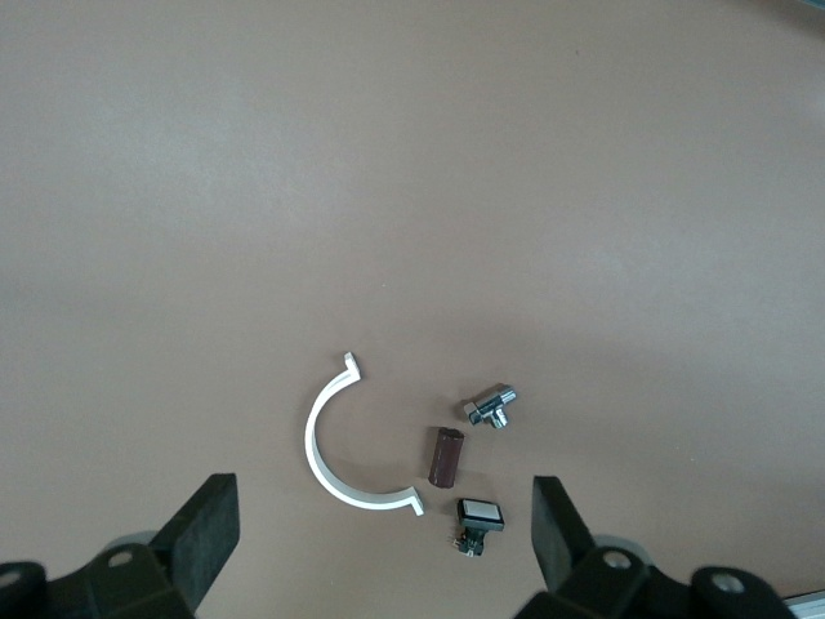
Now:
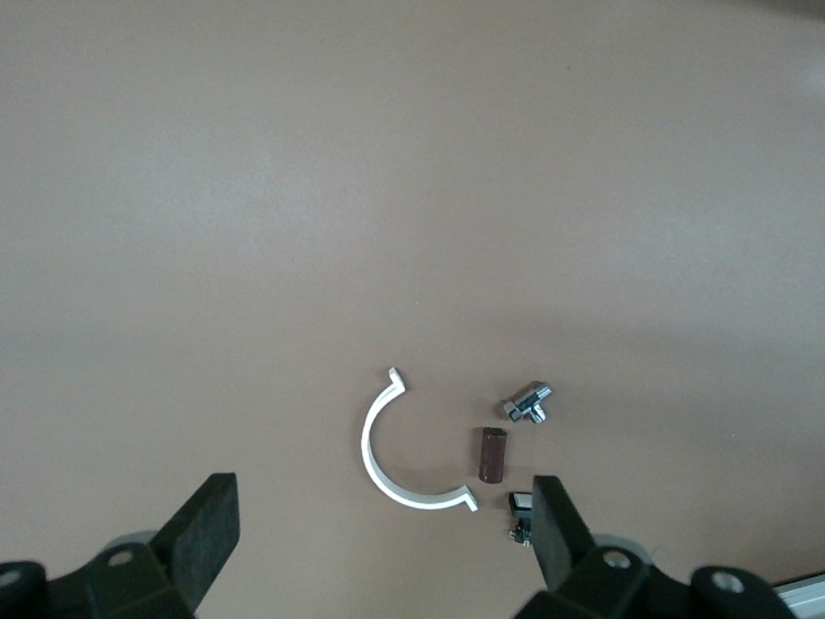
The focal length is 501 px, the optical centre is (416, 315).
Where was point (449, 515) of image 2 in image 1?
[392, 517]
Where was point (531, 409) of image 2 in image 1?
[493, 413]
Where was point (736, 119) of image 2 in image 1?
[738, 134]
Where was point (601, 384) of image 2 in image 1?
[567, 394]
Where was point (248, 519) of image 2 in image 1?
[168, 502]
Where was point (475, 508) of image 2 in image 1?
[420, 512]
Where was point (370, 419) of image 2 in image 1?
[318, 406]
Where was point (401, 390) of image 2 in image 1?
[355, 377]
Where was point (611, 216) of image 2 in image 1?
[600, 217]
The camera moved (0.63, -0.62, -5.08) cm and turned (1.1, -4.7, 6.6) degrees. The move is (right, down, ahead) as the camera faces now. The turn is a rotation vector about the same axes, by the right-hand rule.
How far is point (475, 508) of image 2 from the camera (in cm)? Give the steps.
Match in image 1: (420, 512)
Lens distortion: small
Without the rotation = (420, 512) rotated by (-1.1, 4.7, -6.6) degrees = (485, 520)
Parallax in y = 520 - 508 = 12 px
Pixels from centre = 520 - 315 = 205 px
Depth = (focal length * move down - pixels from centre * move ahead) / parallax = (501 * (-0.62) - 205 * (-5.08)) / 12 = (-310.62 - (-1041.4)) / 12 = 730.78 / 12 = 60.9 cm
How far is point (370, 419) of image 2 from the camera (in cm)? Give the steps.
Match in image 1: (318, 406)
Lens distortion: small
Without the rotation = (318, 406) rotated by (-1.1, 4.7, -6.6) degrees = (371, 423)
Parallax in y = 423 - 419 = 4 px, too small to triangulate
Depth ~ 59.3 cm
